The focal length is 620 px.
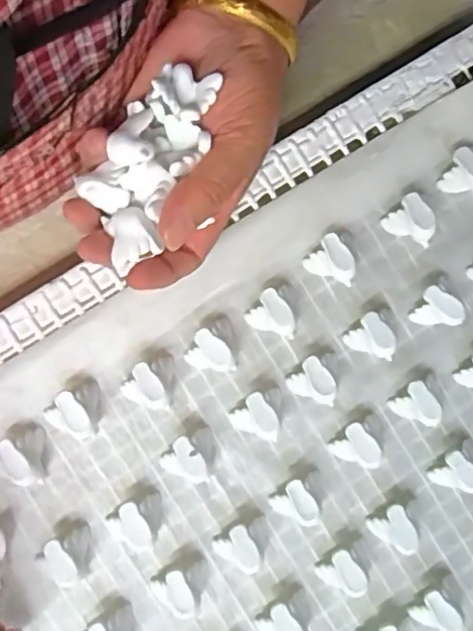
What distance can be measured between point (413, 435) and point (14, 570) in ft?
0.77

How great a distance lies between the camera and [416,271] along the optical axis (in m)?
0.36

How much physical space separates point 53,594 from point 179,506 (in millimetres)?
81

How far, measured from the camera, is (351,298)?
1.177ft

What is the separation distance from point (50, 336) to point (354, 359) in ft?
0.56

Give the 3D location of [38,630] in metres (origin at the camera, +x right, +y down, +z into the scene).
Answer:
(-0.107, 0.170, 0.339)

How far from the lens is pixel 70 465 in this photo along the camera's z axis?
0.34 m

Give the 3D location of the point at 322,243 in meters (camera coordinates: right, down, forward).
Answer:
(0.047, -0.040, 0.341)

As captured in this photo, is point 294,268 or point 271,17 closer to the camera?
point 271,17

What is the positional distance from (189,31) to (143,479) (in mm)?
237

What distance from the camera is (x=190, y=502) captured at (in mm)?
351

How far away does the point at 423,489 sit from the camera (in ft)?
1.20

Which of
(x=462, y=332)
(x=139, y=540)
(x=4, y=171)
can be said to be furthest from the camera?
(x=462, y=332)

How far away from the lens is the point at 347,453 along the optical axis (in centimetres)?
35.2

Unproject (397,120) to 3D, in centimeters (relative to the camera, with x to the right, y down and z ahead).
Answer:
(9.4, -11.5, 36.1)

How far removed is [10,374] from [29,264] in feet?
0.30

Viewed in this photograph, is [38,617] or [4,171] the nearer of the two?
[4,171]

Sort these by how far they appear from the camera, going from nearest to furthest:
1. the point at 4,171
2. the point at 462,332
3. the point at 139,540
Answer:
the point at 4,171 < the point at 139,540 < the point at 462,332

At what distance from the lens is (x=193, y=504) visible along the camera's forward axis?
35.1 cm

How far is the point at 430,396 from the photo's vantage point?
345mm

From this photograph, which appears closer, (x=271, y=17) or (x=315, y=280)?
(x=271, y=17)

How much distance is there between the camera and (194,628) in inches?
13.81

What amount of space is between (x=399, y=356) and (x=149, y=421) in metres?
0.15
